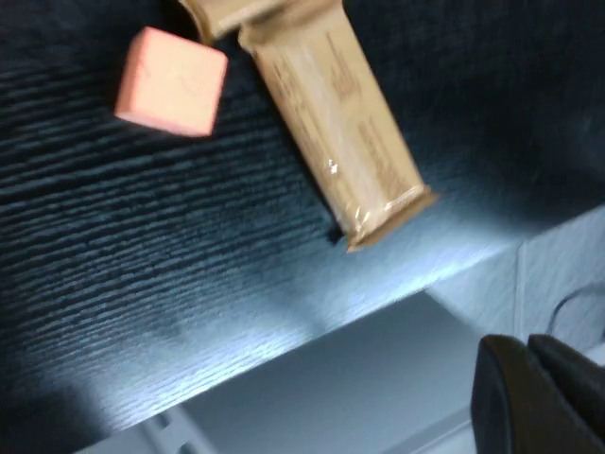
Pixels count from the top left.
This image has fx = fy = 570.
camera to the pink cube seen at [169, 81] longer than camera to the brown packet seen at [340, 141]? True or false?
False
